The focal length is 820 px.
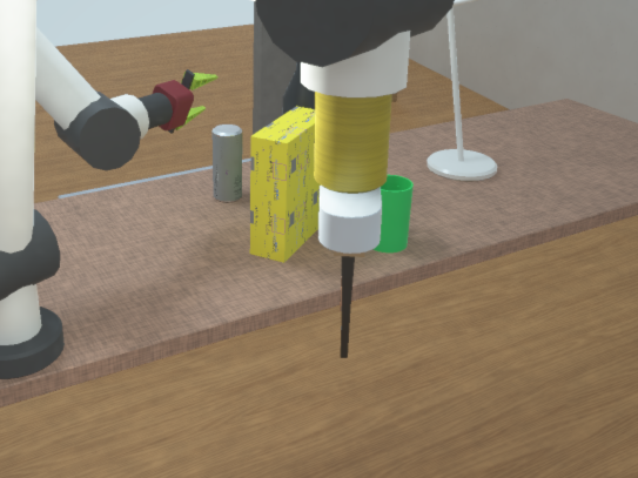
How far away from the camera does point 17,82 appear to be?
2.713 ft

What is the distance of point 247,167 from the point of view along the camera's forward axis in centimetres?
162.9

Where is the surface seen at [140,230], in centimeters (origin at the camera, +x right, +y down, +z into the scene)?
(-30.0, -1.4, 136.5)

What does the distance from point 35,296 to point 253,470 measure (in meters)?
1.134

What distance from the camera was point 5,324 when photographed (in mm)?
986

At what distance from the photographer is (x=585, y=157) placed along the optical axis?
1747 millimetres

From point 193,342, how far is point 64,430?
3.780 ft

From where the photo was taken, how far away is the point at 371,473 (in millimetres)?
2028

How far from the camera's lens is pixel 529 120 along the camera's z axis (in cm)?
195.0

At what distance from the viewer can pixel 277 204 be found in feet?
4.097

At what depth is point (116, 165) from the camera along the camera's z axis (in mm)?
1089

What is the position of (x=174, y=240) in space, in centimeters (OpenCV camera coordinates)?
(-23.8, 0.2, 134.1)

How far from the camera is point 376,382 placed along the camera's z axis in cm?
235.2

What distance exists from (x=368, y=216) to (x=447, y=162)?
111.5cm

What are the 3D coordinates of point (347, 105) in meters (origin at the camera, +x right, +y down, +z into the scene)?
(0.019, -0.091, 0.558)
